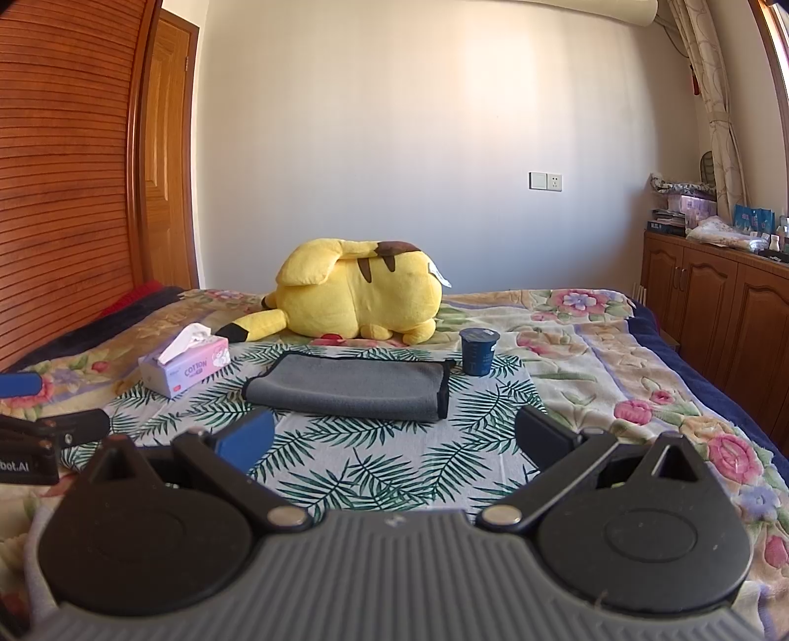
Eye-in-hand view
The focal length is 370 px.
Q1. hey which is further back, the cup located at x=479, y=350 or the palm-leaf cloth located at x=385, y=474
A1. The cup is farther.

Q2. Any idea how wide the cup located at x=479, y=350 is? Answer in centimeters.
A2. That'd be about 5.4 centimeters.

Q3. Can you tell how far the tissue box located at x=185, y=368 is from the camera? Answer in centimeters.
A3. About 52.2 centimeters from the camera.

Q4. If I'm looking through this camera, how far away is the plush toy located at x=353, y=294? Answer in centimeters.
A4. Looks like 80.4 centimeters.

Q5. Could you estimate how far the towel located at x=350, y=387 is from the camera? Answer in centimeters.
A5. Around 53.8 centimeters.

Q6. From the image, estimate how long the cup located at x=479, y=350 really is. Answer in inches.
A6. 3.2 inches end to end.

